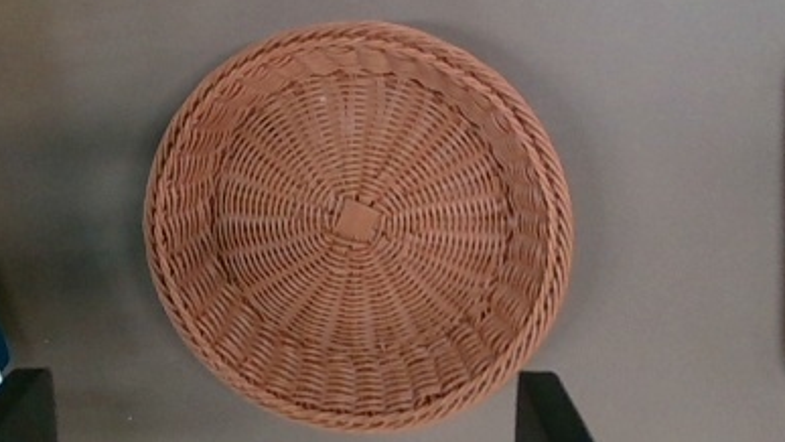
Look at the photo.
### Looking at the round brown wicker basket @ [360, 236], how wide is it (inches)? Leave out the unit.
11.3

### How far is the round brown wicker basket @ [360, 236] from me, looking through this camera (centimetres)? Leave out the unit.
57.4

